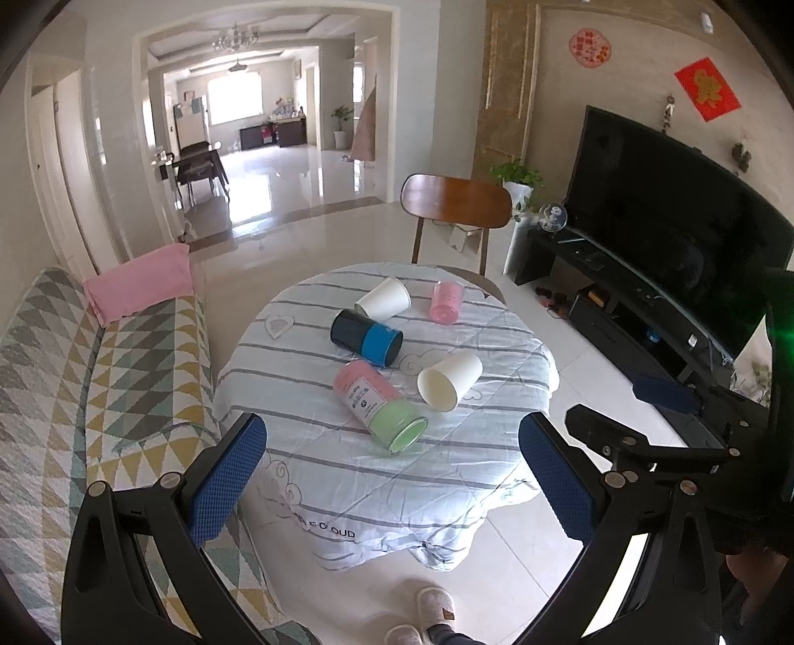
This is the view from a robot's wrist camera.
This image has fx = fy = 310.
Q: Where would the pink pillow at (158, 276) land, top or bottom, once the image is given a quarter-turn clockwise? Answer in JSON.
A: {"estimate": "top"}
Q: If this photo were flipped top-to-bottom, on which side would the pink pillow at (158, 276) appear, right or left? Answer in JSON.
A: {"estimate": "left"}
